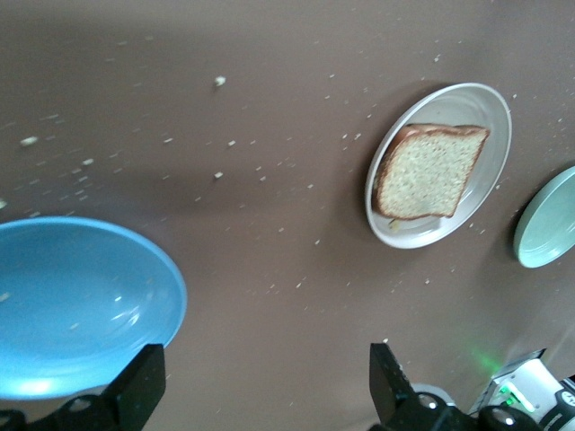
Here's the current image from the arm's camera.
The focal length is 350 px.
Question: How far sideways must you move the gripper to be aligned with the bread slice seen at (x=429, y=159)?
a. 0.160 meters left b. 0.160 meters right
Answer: b

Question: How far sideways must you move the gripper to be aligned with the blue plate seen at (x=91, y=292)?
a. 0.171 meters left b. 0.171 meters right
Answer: a

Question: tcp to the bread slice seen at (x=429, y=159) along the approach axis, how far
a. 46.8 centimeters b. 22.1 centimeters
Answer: b

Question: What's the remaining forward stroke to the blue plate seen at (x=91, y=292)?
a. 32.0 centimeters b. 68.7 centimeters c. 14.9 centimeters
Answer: c

